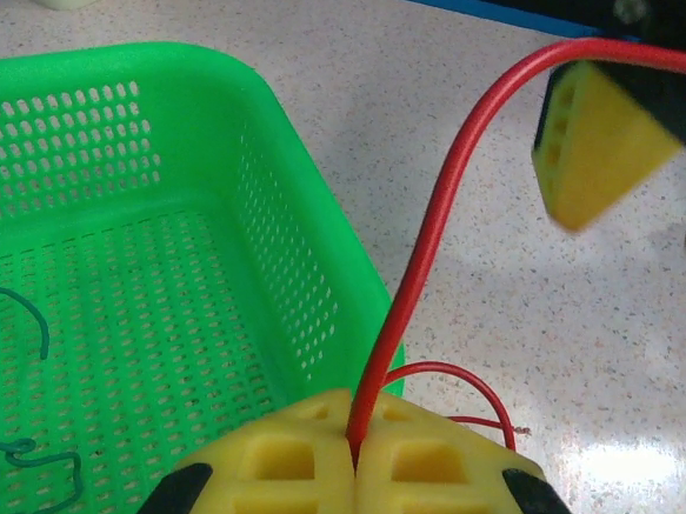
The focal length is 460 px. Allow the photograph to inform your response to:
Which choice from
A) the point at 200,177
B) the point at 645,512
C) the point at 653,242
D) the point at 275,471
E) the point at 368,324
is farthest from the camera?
the point at 653,242

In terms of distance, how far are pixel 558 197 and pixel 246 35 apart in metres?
0.384

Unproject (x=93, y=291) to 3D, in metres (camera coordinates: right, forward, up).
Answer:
(-0.148, 0.273, -0.020)

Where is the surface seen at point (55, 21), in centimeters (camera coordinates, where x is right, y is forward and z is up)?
(-27.9, 44.1, 22.8)

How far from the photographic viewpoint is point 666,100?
0.176m

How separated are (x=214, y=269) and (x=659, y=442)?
27.5 centimetres

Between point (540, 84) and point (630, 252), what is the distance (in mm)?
204

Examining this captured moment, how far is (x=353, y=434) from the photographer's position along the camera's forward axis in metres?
0.072

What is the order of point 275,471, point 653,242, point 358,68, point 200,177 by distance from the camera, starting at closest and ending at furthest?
point 275,471 → point 200,177 → point 653,242 → point 358,68

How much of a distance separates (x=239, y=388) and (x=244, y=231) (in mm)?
97

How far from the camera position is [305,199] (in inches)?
8.07

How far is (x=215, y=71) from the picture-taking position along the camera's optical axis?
25.8cm

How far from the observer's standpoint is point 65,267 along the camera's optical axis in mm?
280

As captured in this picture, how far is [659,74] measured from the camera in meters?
0.172

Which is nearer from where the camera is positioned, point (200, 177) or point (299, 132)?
point (200, 177)

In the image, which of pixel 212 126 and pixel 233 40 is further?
pixel 233 40

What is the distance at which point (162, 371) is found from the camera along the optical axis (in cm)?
24.7

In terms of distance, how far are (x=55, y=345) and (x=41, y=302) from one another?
31 mm

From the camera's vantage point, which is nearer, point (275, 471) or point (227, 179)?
point (275, 471)

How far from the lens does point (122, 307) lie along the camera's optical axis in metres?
0.268

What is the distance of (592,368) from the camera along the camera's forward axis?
0.892 feet

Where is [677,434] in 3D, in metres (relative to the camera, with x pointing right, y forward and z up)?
(0.187, 0.252, -0.099)

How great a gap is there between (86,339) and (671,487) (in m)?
0.323
